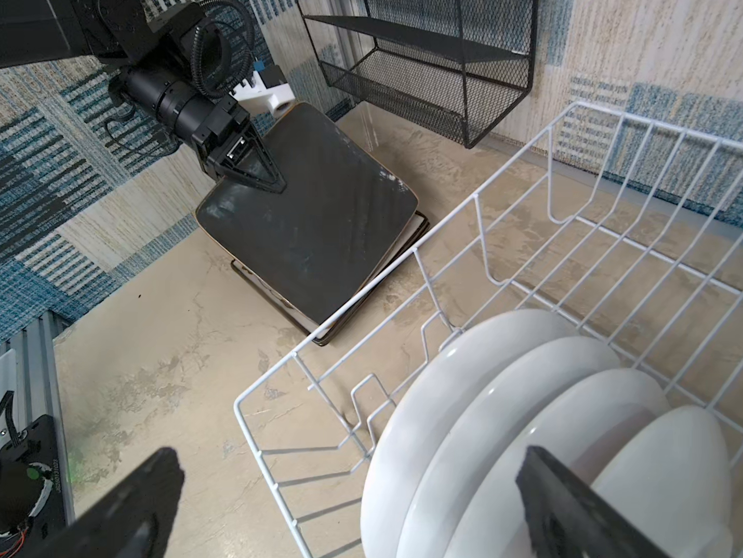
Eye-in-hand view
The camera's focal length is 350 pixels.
lateral offset of the dish rack at (548, 264) from the gripper fingers?
=> Right by 23.2 centimetres.
How far should I advance the hand so its fingertips are level with the dish rack at (548, 264)?
=> 30.1 centimetres.
how far left or right do the fingers have to go to be in line with the plate at (462, 370)
=> Right by 5.9 centimetres.
